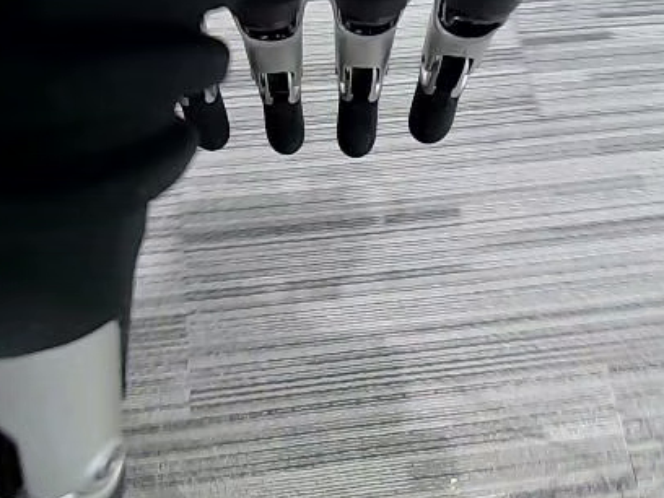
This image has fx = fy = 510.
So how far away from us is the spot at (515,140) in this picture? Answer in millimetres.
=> The depth is 655 mm.
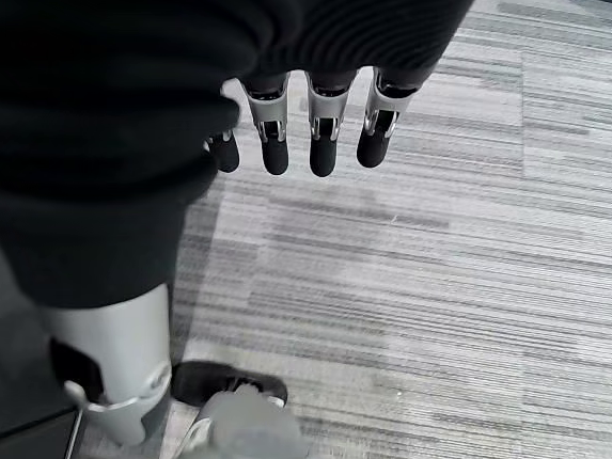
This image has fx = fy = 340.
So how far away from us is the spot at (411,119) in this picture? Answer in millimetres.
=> The depth is 675 mm.
